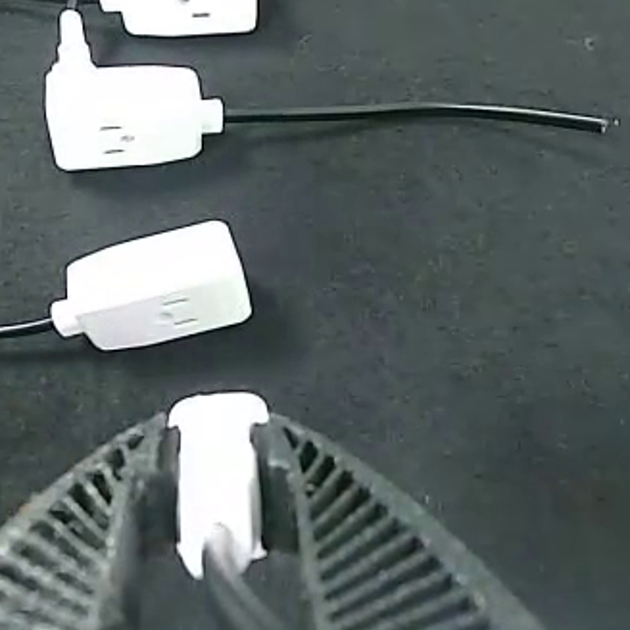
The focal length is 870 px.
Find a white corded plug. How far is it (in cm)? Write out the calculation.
Location: (216, 494)
Endpoints: (176, 488), (259, 482)
Size in the image = sqrt((259 - 176)^2 + (488 - 482)^2) = 83 px
Actual size ≈ 1.2 cm
Distance = focal length * actual size / size in the image = 870 * 1.2 / 83 = 12.6 cm
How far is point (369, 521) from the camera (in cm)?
10.7
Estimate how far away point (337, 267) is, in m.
0.264
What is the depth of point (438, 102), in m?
0.287
